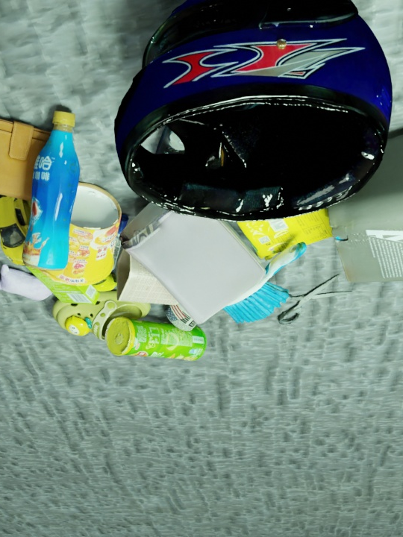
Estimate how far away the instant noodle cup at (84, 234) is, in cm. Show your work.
Edge pixels: (105, 189), (63, 283)
Real size across the line of sight ≈ 16.0 cm
Size in pixels = √((105 − 63)² + (283 − 189)²) = 103 px
Focal length ≈ 680 px
Distance = focal length × real size ÷ size in pixels = 680 × 16.0 ÷ 103 = 105.6 cm
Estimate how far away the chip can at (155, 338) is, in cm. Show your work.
Edge pixels: (105, 334), (206, 342)
Real size across the line of sight ≈ 19.6 cm
Size in pixels = √((206 − 105)² + (342 − 334)²) = 101 px
Distance = focal length × real size ÷ size in pixels = 680 × 19.6 ÷ 101 = 132.0 cm
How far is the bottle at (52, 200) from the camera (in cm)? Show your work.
Edge pixels: (64, 111), (44, 269)
Real size across the line of sight ≈ 22.3 cm
Size in pixels = √((64 − 44)² + (269 − 111)²) = 159 px
Distance = focal length × real size ÷ size in pixels = 680 × 22.3 ÷ 159 = 95.4 cm
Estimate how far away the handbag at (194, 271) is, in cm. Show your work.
Edge pixels: (146, 206), (239, 300)
Real size across the line of sight ≈ 20.8 cm
Size in pixels = √((239 − 146)² + (300 − 206)²) = 132 px
Distance = focal length × real size ÷ size in pixels = 680 × 20.8 ÷ 132 = 107.2 cm
